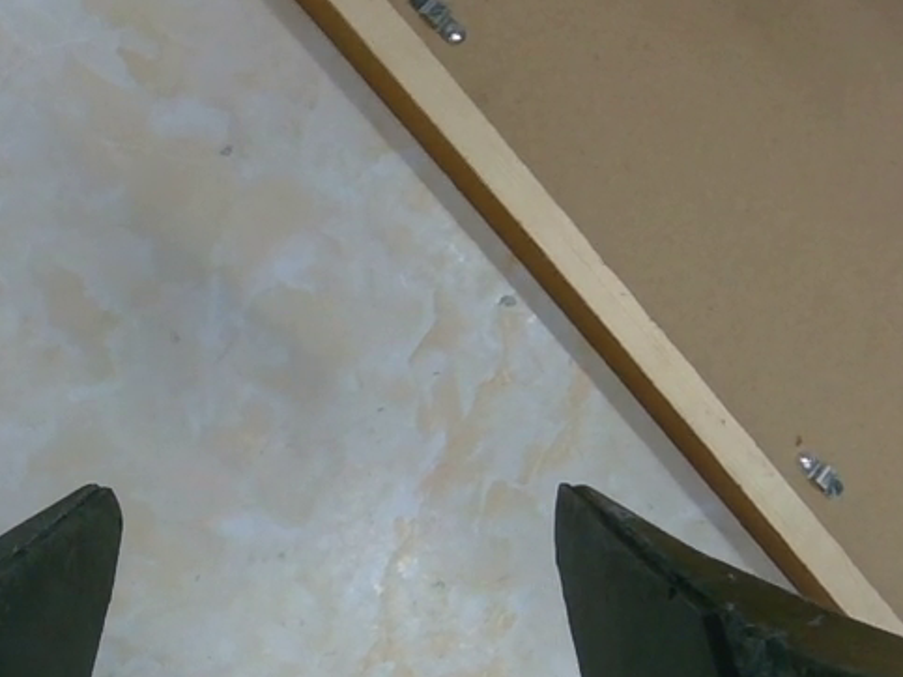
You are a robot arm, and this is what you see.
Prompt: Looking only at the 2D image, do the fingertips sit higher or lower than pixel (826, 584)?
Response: higher

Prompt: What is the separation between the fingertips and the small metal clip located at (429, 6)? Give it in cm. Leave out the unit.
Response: 19.6

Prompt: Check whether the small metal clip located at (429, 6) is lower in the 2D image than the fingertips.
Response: no

